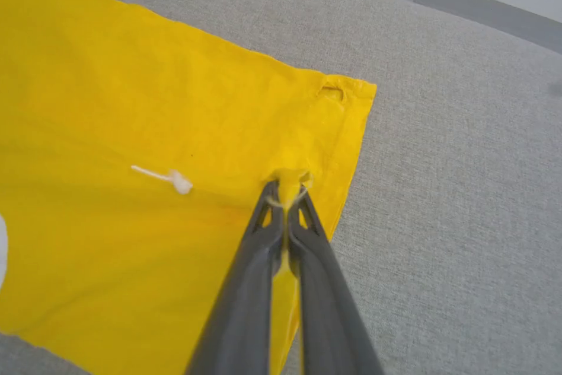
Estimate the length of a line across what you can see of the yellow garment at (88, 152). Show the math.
Real size ≈ 23.0 cm
Edge pixels: (13, 334), (148, 10)
Size in pixels = √((148 - 13)² + (334 - 10)²) = 351 px
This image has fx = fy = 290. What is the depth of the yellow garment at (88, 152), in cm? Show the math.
Distance from the camera = focal length × real size / size in pixels = 290 × 23.0 / 351 = 19.0 cm
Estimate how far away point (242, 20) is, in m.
0.252
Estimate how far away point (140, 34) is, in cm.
22.4
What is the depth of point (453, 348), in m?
0.156
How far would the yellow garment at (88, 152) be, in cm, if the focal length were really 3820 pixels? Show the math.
Distance from the camera = focal length × real size / size in pixels = 3820 × 23.0 / 351 = 250.3 cm
